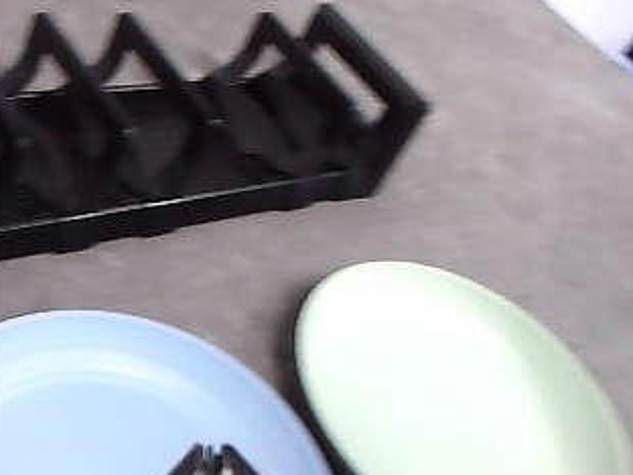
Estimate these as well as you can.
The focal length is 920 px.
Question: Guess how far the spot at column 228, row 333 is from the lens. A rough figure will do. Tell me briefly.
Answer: Depth: 50 centimeters.

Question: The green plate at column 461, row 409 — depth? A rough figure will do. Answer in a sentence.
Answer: The camera is 53 centimeters from the green plate at column 461, row 409.

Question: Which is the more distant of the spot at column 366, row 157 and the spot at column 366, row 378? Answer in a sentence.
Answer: The spot at column 366, row 157 is farther.

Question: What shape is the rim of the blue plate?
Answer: The rim of the blue plate is rounded and curved.

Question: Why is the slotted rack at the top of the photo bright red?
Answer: The rack isn't red; it is black.

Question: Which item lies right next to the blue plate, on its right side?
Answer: The pale green dish

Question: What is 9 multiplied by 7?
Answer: 63

